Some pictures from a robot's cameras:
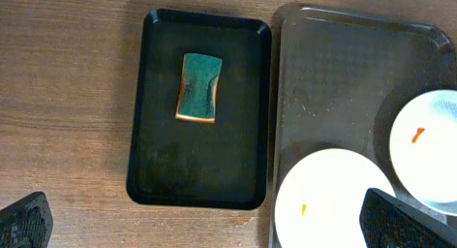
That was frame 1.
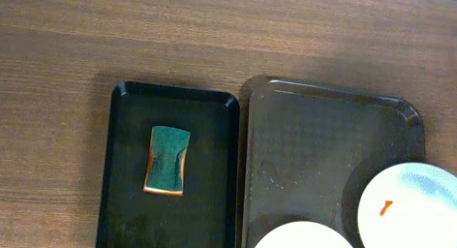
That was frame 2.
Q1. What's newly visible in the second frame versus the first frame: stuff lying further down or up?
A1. up

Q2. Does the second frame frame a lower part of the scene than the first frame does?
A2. no

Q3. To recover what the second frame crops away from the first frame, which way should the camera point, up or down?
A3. down

